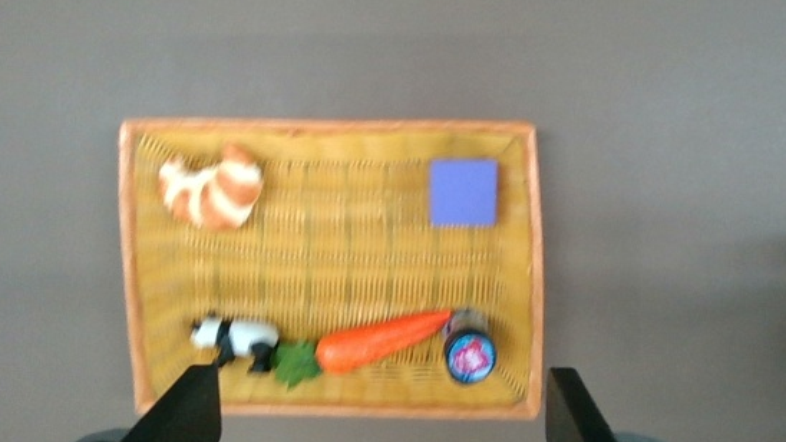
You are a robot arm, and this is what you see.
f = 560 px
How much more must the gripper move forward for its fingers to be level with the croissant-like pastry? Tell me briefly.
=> Around 37.4 cm forward.
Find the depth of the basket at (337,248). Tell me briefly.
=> 58.5 cm from the camera.
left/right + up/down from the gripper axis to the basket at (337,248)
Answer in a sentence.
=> The in-plane displacement from the gripper axis to the basket at (337,248) amounts to 7.4 cm to the left and 3.7 cm down.
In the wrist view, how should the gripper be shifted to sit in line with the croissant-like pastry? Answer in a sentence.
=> Move 18.6 cm to the left and 2.1 cm up.
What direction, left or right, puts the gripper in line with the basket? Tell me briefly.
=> Left!
